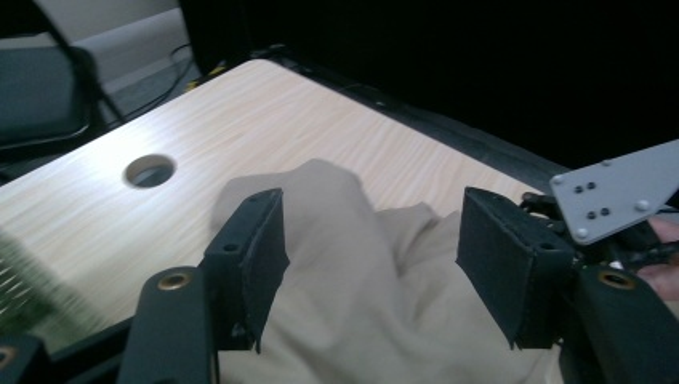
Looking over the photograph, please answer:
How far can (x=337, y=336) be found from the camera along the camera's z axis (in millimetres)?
186

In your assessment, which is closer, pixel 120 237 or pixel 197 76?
pixel 120 237

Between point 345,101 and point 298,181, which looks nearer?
point 298,181

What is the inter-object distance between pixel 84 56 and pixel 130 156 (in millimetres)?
759

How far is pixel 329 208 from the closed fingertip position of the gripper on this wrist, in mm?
116

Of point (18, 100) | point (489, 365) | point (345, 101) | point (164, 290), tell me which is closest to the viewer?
point (164, 290)

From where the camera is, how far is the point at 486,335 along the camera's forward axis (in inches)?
8.00

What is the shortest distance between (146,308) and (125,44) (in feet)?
5.664

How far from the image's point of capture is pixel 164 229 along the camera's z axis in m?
0.317

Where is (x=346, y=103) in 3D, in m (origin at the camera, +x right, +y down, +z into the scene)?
(0.012, -0.120, 0.473)

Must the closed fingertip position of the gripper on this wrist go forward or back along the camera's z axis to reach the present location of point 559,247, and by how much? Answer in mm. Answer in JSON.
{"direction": "back", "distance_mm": 44}

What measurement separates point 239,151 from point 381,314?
0.888 ft

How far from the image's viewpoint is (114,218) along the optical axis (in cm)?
32.0

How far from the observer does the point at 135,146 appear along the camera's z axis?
38.3 centimetres

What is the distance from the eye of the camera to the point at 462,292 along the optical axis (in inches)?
8.52

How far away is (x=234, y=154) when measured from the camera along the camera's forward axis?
390 mm

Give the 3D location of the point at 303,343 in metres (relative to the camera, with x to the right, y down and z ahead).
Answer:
(-0.019, 0.084, 0.192)

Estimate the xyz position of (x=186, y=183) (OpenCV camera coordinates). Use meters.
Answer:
(-0.156, -0.008, 0.355)

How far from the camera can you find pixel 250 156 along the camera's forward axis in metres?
0.390

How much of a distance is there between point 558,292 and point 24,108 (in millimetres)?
999

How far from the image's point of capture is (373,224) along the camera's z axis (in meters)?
0.222

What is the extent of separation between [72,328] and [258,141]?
244mm

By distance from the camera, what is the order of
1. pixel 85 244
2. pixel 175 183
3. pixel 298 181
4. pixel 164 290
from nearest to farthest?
pixel 164 290, pixel 298 181, pixel 85 244, pixel 175 183

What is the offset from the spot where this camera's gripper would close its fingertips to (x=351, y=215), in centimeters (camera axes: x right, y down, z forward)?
(-0.2, 0.9, 11.1)

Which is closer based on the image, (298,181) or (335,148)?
(298,181)

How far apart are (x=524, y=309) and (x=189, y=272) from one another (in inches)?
2.69

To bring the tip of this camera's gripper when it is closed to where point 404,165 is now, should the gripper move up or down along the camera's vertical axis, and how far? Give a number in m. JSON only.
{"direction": "up", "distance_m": 0.037}
